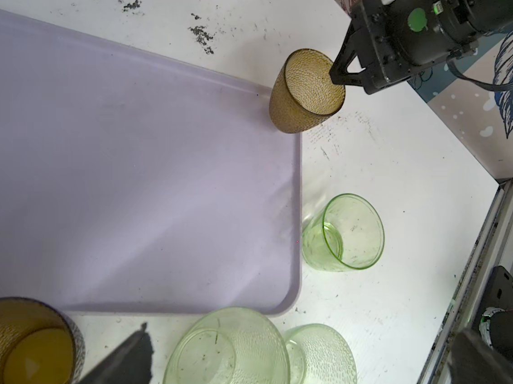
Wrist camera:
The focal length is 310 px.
> Between the lilac tray seen at (83, 173) and the image centre, which has the larger pixel x-coordinate, the centre or the object? Format: JSON
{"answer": "the centre"}
> With col = int(2 * x / width), which index would the lilac tray seen at (83, 173) get, column 0 or column 1? Format: JSON
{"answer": "column 0"}
